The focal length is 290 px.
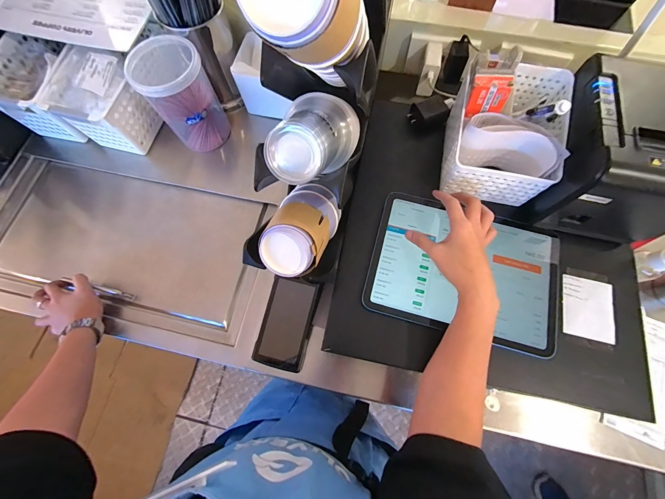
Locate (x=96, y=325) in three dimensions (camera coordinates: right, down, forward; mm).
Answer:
(-383, 123, 468)

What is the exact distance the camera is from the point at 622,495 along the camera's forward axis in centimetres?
112.6

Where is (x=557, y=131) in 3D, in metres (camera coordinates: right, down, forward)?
(0.293, -0.154, 0.375)

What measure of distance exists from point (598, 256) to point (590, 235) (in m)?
0.031

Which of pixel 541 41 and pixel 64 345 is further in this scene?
pixel 541 41

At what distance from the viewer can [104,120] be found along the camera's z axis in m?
0.504

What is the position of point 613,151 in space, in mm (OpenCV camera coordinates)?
(291, -102, 299)

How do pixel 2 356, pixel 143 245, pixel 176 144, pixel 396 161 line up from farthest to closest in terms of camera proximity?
pixel 2 356 > pixel 176 144 > pixel 143 245 > pixel 396 161

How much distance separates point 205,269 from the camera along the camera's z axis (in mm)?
546

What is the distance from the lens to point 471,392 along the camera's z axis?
31.0 cm

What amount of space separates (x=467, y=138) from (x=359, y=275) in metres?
0.230

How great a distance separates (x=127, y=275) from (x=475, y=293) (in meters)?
0.604

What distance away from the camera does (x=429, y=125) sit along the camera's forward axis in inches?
18.46

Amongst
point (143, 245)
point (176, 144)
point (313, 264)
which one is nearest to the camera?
point (313, 264)

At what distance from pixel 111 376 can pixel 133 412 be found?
0.181m

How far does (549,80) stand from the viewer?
1.269 feet

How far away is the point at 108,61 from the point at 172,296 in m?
0.437

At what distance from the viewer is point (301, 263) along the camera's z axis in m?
0.341

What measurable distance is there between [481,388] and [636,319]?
0.246 m

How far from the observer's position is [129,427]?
118.0 centimetres

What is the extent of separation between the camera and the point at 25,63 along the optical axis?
1.882 feet

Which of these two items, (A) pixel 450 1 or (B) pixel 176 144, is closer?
(A) pixel 450 1

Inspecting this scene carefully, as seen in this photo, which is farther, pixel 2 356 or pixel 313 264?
pixel 2 356
